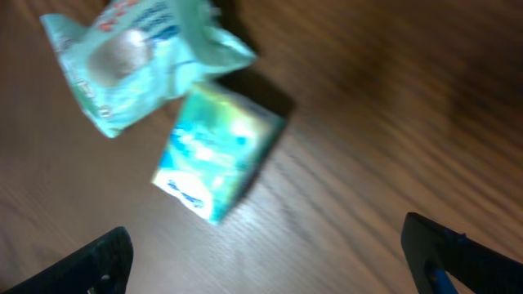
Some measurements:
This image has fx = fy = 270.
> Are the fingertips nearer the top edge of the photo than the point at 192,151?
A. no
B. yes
A.
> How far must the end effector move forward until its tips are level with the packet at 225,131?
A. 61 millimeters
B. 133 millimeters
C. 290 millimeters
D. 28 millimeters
A.
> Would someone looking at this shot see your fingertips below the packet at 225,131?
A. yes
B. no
A.
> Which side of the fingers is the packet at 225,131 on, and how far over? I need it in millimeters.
18 millimeters to the left
